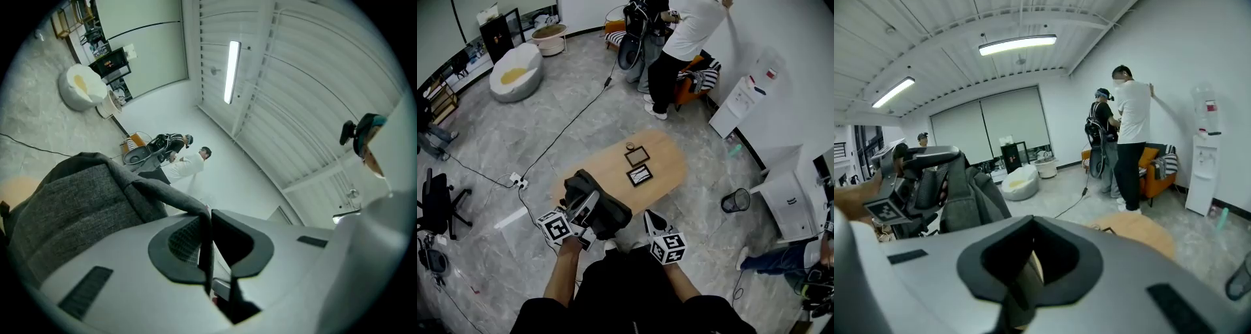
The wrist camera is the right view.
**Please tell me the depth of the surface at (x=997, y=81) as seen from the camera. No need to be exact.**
2.53 metres

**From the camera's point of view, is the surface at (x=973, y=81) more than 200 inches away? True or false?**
false

